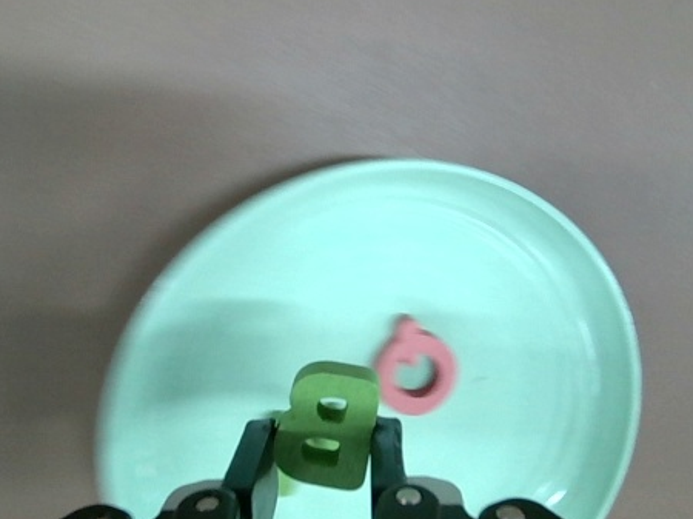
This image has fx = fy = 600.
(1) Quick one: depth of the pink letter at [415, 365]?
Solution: 9.1 inches.
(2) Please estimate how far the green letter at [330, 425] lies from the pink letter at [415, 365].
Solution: 3.5 inches.
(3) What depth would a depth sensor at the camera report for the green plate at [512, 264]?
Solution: 9.0 inches.
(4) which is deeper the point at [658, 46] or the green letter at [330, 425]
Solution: The point at [658, 46].
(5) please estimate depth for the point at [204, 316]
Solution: 8.1 inches.
